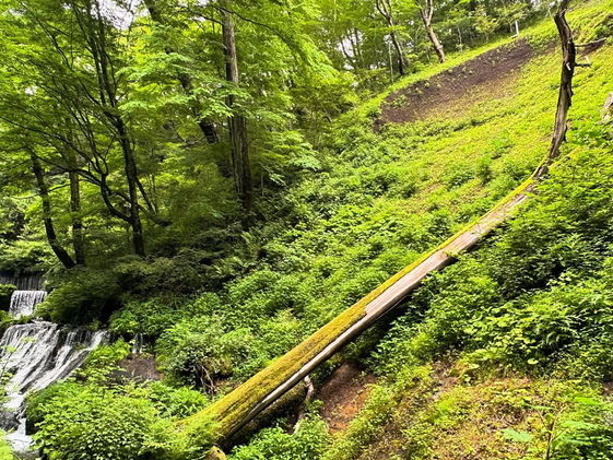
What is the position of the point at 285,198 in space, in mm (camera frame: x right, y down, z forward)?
(-832, -1284, 13941)

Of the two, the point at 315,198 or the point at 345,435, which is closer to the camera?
the point at 345,435

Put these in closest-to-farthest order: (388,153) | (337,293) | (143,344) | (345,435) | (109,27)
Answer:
(345,435)
(337,293)
(143,344)
(109,27)
(388,153)

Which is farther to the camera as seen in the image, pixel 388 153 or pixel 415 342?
pixel 388 153

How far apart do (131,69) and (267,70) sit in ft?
18.5

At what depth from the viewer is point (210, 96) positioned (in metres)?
10.0

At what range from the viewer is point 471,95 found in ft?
54.8

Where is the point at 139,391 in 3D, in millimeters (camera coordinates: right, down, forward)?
(-2618, 2534, 5500)

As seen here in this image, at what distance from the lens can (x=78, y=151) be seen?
434 inches

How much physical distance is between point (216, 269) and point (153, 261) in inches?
90.5

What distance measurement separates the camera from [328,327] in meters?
6.14

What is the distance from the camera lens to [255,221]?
1313 cm

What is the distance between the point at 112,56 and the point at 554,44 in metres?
19.0

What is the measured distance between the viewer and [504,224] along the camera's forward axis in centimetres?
585

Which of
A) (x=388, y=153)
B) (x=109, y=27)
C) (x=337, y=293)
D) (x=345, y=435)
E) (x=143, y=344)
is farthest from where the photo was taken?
(x=388, y=153)

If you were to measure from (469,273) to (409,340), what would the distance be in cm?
136

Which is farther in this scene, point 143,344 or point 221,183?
point 221,183

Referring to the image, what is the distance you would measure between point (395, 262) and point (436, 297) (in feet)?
6.40

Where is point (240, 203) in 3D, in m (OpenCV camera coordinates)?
(-2.44, -0.98, 12.91)

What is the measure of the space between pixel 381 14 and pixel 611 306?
25019 millimetres

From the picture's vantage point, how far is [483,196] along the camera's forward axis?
836cm

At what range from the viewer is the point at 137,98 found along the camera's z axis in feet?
35.5

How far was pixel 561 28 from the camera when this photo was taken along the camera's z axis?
267 inches
